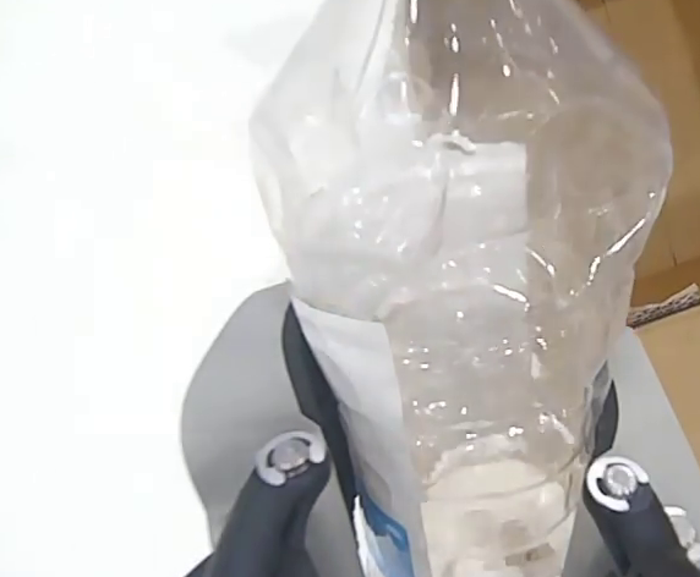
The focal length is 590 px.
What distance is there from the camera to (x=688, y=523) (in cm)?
8.3

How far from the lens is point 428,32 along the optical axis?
0.080m

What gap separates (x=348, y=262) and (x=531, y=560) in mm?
77

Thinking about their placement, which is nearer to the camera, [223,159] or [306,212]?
[306,212]

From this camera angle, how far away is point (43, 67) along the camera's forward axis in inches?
18.51

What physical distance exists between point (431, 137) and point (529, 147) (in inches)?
0.55

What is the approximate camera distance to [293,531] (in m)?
0.085

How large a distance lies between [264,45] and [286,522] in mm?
434

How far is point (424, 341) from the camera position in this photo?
91 mm

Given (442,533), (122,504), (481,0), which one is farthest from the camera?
(122,504)

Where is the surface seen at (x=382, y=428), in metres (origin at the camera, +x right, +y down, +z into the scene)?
(0.005, 0.024, 0.102)

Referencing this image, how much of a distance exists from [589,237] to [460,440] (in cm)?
4.1

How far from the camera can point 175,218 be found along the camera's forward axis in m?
0.461

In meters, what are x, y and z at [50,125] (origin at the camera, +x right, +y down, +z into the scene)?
(-0.212, -0.116, 0.469)

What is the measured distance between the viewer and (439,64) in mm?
80

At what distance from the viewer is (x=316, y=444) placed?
0.096 meters

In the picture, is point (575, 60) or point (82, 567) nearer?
point (575, 60)

